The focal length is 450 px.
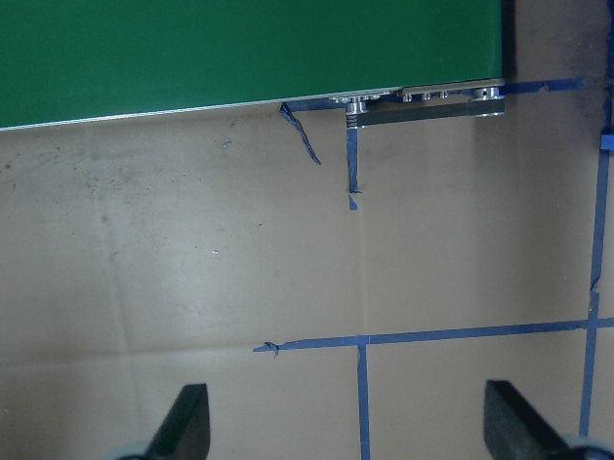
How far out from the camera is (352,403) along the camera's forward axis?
488 millimetres

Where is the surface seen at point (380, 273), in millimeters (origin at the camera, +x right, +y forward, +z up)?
(74, 457, -44)

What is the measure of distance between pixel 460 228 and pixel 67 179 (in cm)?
38.4

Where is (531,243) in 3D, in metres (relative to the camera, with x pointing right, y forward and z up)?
(0.222, 0.448, -0.013)

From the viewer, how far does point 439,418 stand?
491 millimetres

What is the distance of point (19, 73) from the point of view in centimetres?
35.0

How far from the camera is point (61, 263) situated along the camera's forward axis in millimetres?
458

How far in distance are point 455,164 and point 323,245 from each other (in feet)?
0.487

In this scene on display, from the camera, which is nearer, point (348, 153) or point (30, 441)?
point (348, 153)

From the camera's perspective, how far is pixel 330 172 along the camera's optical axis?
0.435 meters

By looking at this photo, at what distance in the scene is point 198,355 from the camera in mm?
478

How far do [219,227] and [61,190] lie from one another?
6.16 inches

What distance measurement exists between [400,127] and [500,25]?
118 millimetres

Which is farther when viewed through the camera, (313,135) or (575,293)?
(575,293)

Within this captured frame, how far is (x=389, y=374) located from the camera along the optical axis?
0.480m

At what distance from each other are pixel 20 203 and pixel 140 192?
0.118 m

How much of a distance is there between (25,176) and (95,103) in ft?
0.475

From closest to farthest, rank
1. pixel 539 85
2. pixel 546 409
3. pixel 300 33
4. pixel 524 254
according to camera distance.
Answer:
1. pixel 300 33
2. pixel 539 85
3. pixel 524 254
4. pixel 546 409

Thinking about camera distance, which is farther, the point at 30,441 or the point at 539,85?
the point at 30,441

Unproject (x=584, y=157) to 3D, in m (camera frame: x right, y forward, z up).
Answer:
(0.264, 0.429, 0.069)

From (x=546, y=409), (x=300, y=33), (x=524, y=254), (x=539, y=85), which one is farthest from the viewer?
(x=546, y=409)

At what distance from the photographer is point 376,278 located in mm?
458

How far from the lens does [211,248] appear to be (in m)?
0.453
